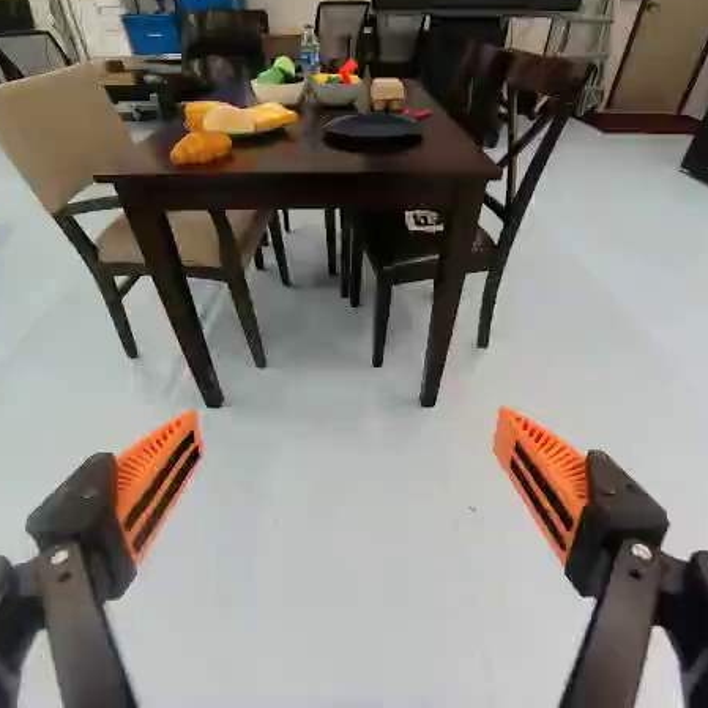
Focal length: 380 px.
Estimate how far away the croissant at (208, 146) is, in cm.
77.9
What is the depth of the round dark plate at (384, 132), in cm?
88.4
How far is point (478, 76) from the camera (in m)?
1.19
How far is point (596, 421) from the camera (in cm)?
111.0
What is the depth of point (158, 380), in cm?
127.6
